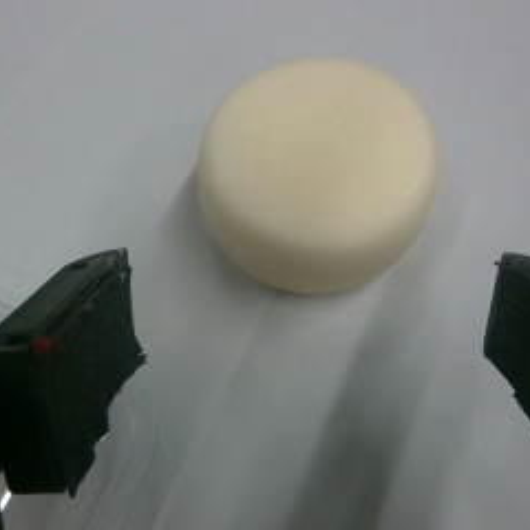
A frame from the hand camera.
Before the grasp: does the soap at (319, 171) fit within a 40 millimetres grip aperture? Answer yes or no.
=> no
